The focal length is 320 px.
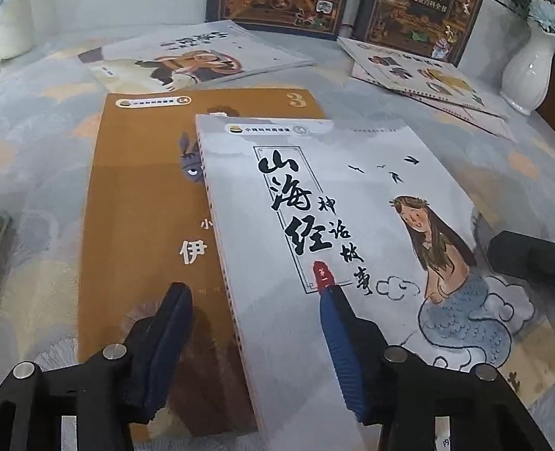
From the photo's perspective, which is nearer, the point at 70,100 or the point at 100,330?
the point at 100,330

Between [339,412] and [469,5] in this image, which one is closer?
[339,412]

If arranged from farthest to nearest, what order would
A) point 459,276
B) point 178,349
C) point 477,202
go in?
point 477,202, point 459,276, point 178,349

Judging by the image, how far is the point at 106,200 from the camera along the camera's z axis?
0.15 m

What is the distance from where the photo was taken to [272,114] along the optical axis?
0.22m

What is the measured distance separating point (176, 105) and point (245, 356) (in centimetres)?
17.8

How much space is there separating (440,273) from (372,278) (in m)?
0.04

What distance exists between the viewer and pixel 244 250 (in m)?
0.14

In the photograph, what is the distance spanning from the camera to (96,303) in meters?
0.12

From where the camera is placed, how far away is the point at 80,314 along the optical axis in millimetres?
110

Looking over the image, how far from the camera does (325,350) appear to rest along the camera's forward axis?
118 mm

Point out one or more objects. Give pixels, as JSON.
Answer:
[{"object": "vase", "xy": [527, 72]}, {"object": "counter", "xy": [543, 176]}]

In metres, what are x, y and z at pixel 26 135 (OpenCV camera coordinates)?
(-0.184, -0.065, 0.174)

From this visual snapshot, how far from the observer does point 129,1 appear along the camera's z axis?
34.8 cm

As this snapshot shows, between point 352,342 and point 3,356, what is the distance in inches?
5.44

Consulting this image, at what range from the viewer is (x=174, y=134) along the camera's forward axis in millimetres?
188

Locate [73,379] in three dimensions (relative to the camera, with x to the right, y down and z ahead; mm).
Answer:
(-51, 40, 62)

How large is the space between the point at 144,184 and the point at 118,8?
1.300 ft
